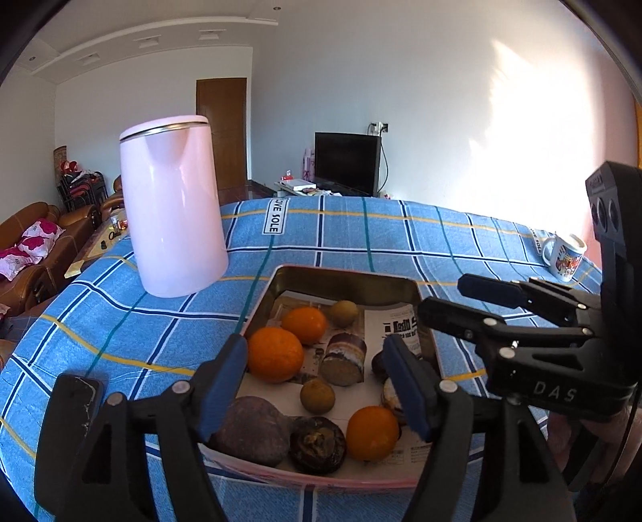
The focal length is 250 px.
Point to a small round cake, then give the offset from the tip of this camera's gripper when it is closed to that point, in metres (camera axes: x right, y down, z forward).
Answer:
(343, 364), offset (0.022, 0.032, 0.041)

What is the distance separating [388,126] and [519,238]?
1420mm

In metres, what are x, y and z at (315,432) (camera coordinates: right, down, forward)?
(0.001, 0.096, 0.128)

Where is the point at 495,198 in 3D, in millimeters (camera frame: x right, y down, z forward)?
(968, -407, 1000)

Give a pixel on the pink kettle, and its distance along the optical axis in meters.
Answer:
(173, 205), 0.232 meters

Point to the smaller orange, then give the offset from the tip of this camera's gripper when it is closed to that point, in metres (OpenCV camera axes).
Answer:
(343, 313), offset (0.029, 0.003, 0.105)

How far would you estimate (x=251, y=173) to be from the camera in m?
4.095

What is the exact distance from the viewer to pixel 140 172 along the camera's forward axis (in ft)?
0.644

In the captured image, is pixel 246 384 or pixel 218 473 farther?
pixel 246 384

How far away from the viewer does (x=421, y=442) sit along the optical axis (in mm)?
136

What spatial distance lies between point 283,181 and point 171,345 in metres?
2.271

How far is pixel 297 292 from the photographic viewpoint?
278 mm

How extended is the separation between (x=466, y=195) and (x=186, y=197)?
141.2cm

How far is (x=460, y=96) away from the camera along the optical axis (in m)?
0.919

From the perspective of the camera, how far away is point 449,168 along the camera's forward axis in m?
1.189

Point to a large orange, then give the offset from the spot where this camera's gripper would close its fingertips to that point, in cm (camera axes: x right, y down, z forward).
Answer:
(275,353), offset (-2.8, 2.3, 4.1)

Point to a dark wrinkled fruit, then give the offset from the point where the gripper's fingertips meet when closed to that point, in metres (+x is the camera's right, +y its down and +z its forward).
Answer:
(318, 444), offset (0.003, 0.066, -0.010)

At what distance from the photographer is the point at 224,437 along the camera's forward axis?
104mm

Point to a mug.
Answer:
(564,257)

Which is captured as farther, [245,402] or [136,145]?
[136,145]

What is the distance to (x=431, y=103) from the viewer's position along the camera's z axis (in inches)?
43.26

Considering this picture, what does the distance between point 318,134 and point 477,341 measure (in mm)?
2177

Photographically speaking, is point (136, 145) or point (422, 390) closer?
point (422, 390)
